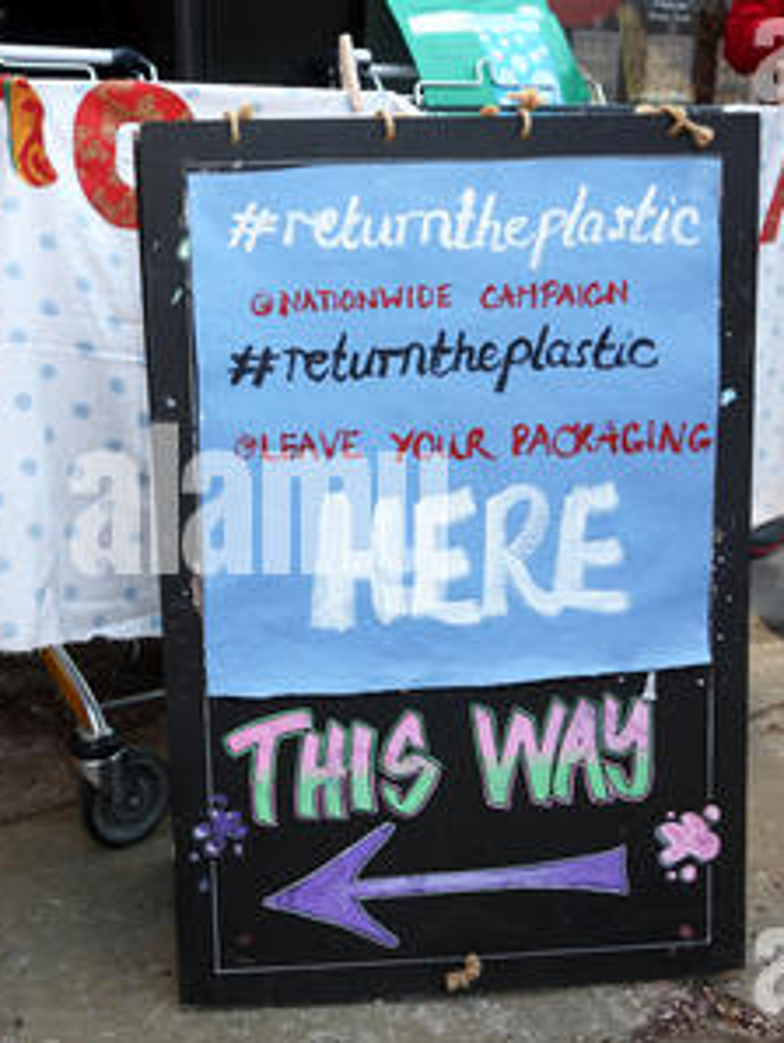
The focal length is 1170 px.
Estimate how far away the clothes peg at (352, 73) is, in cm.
170.9
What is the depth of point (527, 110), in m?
1.642
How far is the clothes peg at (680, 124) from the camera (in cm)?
163.4
